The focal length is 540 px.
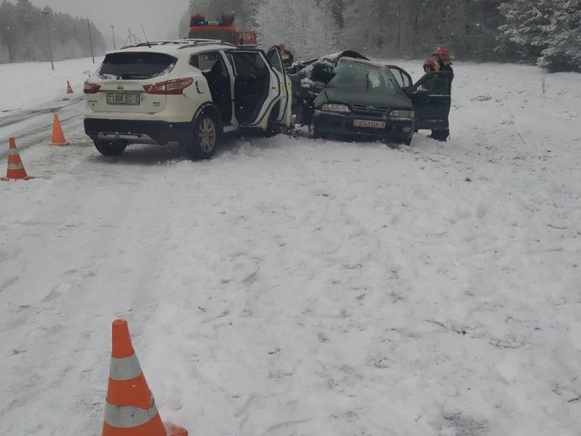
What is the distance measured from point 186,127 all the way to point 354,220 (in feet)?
11.7

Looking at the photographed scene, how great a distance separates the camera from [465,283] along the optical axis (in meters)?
4.79

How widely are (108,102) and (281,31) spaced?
45.6 m

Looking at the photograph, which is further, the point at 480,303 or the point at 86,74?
the point at 86,74

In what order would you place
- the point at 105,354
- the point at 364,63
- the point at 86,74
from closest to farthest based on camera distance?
the point at 105,354 < the point at 364,63 < the point at 86,74

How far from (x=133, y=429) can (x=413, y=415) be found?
157cm

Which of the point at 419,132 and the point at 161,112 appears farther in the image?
the point at 419,132

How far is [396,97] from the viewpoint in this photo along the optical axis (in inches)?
437

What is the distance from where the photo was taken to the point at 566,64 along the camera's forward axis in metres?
26.2

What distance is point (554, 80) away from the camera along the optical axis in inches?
906

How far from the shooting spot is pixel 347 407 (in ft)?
10.2

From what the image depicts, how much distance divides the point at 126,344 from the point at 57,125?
9475mm

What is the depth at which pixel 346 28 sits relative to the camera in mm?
54440

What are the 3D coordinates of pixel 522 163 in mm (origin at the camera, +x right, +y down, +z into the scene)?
(4142, -962, 10259)

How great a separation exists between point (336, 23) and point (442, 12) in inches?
498

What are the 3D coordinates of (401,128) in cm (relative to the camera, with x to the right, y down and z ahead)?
(210, -169, 1073)

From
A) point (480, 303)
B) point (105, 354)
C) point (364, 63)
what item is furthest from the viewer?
point (364, 63)

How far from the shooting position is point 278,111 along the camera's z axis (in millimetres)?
10725

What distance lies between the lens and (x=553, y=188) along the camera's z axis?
8050 millimetres

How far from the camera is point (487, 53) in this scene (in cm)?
3589

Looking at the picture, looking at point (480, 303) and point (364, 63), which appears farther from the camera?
point (364, 63)

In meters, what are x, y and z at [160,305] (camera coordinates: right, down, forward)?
(-1.05, 0.71, 4.20)

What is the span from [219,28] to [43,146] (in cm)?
1608
